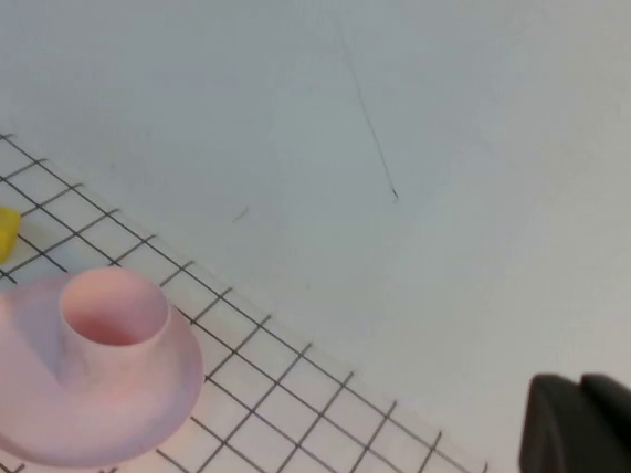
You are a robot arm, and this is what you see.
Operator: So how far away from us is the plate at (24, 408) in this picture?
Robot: It's about 50.2 cm away.
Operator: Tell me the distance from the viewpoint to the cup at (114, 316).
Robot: 52.7 cm.
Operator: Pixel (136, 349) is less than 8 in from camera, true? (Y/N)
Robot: N
